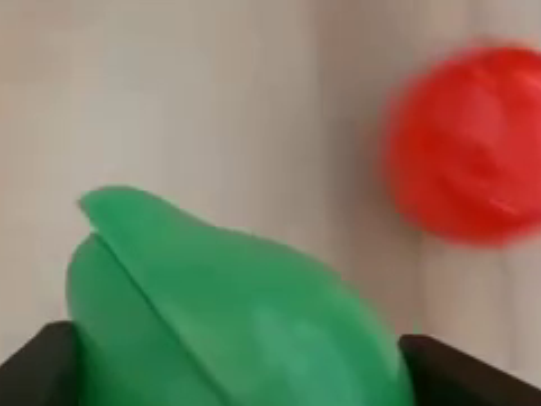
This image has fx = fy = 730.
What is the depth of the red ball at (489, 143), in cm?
18.3
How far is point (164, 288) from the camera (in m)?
0.097
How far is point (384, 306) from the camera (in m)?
0.219
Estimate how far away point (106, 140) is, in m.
0.224
